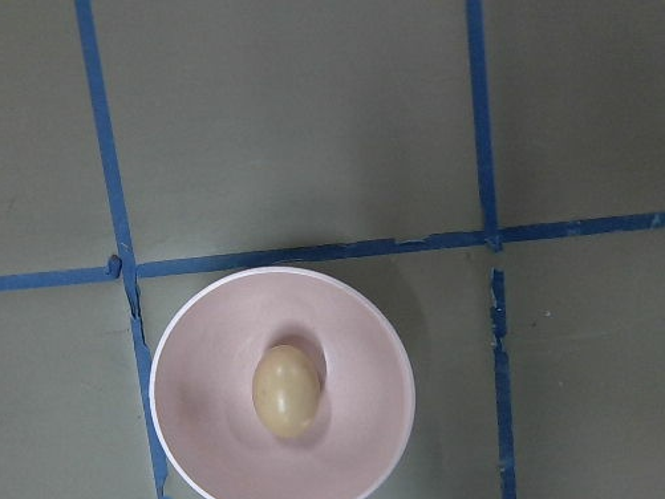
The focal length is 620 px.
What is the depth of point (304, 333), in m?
0.403
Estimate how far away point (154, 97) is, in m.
0.387
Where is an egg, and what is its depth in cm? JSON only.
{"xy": [287, 385], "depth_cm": 37.7}
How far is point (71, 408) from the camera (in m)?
0.422
